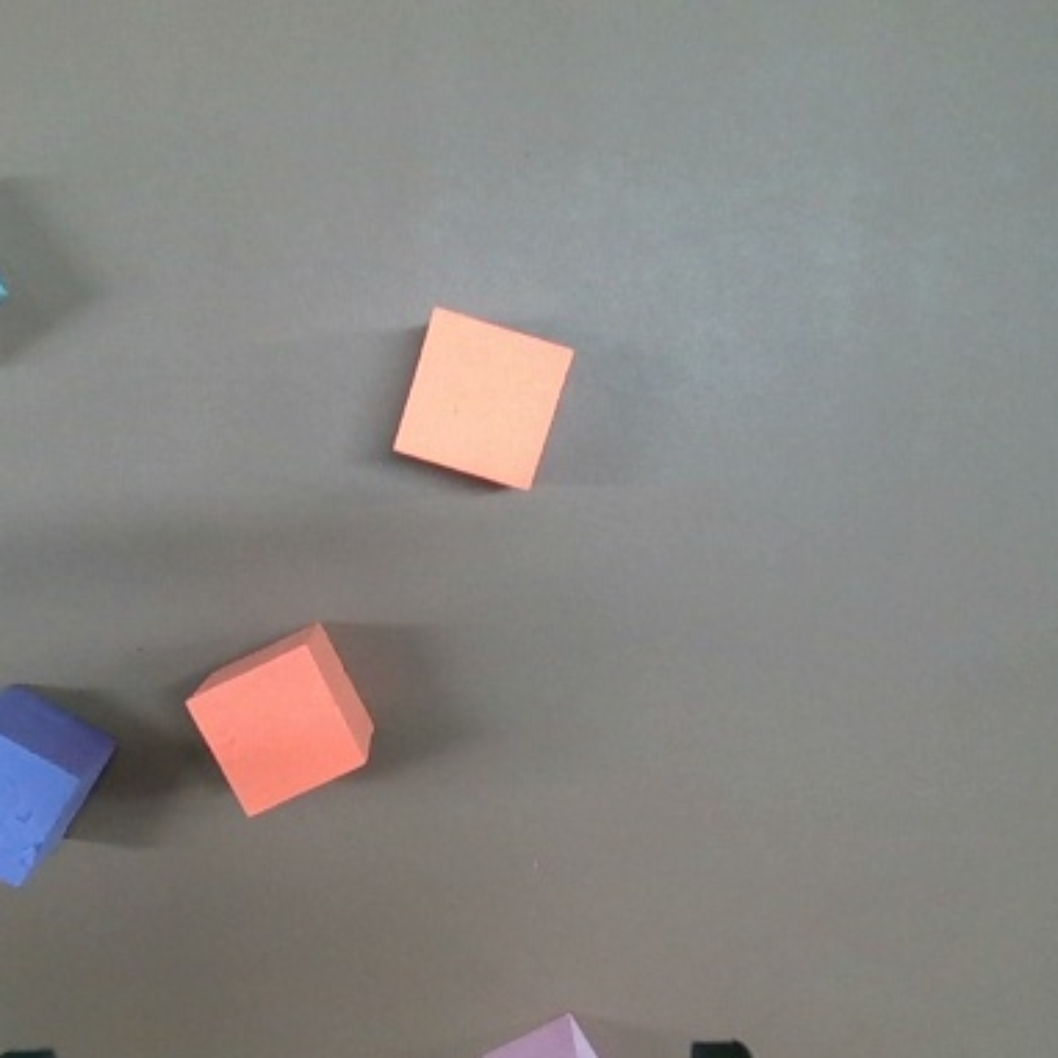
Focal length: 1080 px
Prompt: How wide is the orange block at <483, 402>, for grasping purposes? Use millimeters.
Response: 56

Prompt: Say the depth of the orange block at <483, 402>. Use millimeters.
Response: 432

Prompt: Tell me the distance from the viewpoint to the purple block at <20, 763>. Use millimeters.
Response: 471

